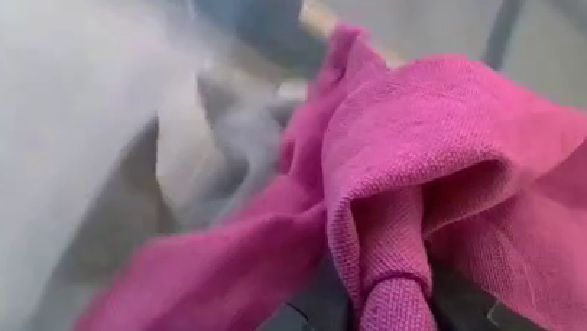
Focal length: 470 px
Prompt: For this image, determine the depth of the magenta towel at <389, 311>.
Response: around 7.3 centimetres

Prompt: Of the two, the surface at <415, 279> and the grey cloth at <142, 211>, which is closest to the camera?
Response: the surface at <415, 279>

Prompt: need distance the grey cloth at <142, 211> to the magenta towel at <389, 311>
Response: around 15.4 centimetres

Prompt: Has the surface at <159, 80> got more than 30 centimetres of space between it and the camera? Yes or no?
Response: no

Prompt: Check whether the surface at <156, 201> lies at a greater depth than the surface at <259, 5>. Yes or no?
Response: no

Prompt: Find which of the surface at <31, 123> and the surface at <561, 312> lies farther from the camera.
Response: the surface at <31, 123>

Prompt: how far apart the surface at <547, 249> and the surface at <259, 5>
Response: around 19.3 centimetres

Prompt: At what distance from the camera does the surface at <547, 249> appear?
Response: around 11.1 centimetres

